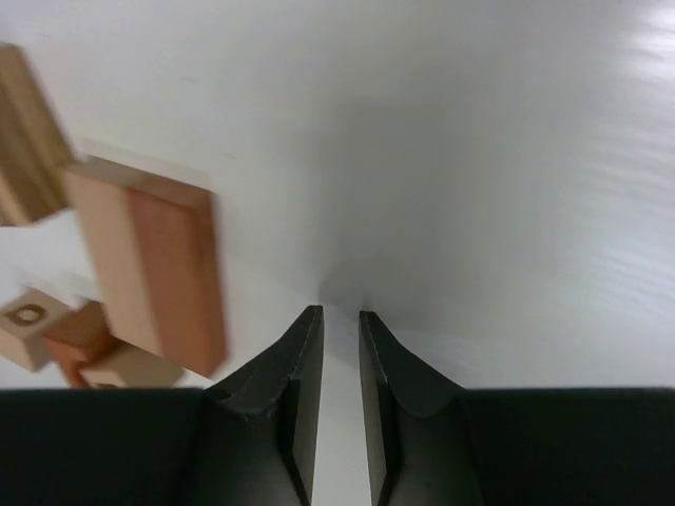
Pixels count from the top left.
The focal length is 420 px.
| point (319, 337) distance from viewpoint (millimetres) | 122 |
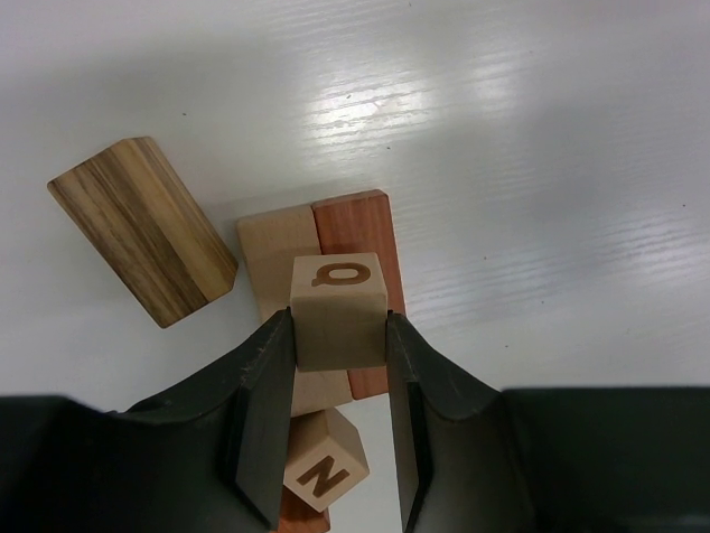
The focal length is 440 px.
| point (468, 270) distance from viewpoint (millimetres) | 201 |
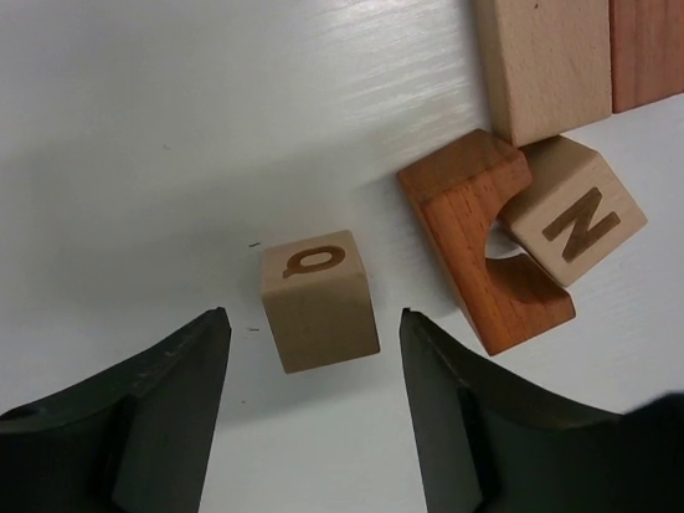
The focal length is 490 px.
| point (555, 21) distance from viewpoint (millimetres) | 125 |
